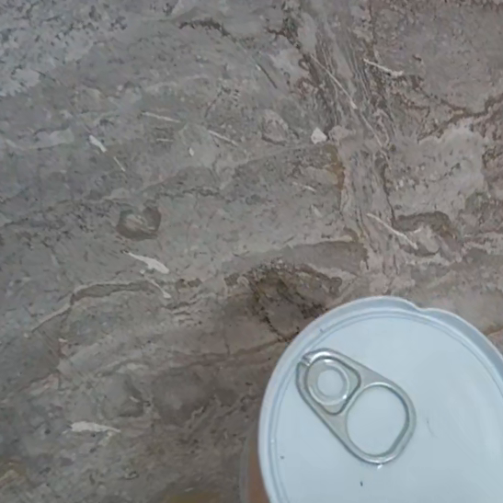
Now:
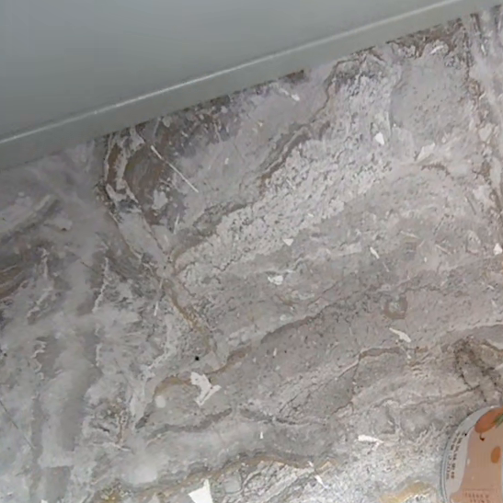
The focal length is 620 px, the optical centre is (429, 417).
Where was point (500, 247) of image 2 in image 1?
[322, 133]
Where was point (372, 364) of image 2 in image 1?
[97, 309]
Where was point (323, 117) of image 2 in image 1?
out of view
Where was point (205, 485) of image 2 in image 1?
out of view
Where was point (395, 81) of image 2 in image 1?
out of view
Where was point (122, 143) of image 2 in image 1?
out of view
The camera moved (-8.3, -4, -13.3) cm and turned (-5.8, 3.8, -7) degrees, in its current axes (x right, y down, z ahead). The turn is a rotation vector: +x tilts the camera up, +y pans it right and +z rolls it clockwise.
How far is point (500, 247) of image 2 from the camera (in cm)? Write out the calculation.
Match in image 1: (322, 133)
Lens distortion: small, but non-square pixels can throw off triangulation
Depth ≈ 35.8 cm
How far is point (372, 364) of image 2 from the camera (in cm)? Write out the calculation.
Match in image 1: (97, 309)
Lens distortion: small, but non-square pixels can throw off triangulation
Depth ≈ 31.9 cm
